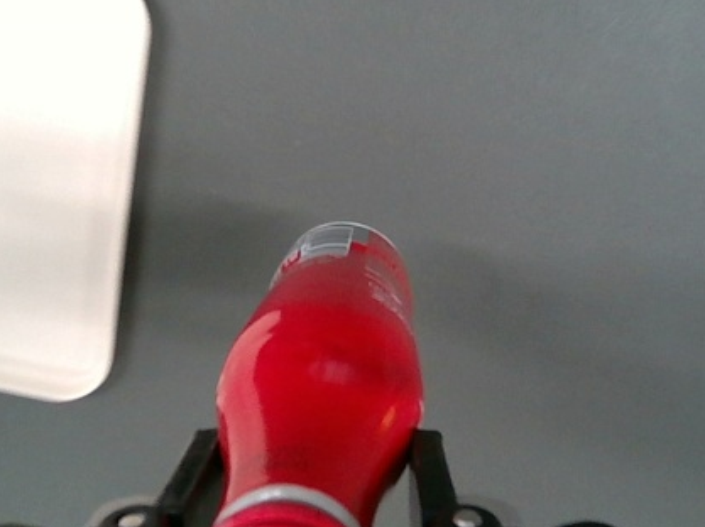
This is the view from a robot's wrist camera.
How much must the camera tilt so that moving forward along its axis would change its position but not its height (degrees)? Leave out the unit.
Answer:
71
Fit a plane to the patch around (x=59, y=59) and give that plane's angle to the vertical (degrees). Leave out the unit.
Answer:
90
